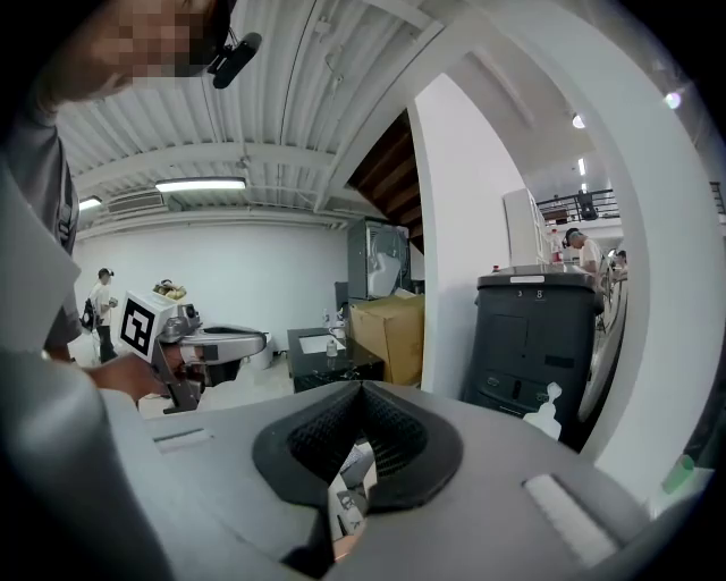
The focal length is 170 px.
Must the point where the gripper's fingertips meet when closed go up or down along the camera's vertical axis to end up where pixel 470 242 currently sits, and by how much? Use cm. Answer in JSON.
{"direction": "up", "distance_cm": 39.4}

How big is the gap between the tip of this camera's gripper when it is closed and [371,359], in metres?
0.940

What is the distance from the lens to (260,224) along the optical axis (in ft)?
8.970

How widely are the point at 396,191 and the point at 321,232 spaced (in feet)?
5.868

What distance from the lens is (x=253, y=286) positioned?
2.732 metres

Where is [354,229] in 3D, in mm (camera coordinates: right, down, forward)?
(-94, -735, 1876)

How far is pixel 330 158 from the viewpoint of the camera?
173.9cm

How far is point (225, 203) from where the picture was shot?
245.6 cm

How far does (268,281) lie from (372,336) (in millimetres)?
2566

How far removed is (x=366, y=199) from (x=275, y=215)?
1.543 meters

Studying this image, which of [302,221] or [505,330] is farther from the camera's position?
[302,221]

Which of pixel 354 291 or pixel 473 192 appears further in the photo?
pixel 354 291

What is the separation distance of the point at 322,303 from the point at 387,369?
100.62 inches

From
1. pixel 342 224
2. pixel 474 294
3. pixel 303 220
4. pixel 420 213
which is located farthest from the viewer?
pixel 342 224

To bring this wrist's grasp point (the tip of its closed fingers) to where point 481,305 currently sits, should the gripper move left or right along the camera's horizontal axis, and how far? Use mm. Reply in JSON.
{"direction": "right", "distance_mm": 589}

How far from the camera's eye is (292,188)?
214.5 cm

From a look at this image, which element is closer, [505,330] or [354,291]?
[505,330]

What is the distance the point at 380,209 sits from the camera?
233.6 centimetres

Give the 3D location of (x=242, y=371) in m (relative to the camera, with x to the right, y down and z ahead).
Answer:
(-1.891, 1.213, 2.233)

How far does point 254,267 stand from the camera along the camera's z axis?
8.978 feet

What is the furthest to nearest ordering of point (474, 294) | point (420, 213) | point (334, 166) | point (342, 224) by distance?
point (342, 224), point (420, 213), point (334, 166), point (474, 294)

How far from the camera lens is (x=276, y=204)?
9.314ft

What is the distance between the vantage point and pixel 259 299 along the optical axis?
9.106ft

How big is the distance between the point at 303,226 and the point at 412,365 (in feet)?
10.203

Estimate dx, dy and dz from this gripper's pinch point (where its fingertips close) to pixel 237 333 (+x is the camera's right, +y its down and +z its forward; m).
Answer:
(-0.159, -0.002, 0.089)

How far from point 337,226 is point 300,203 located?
2.786ft

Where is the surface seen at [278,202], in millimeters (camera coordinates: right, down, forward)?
(-1562, -1706, 2772)
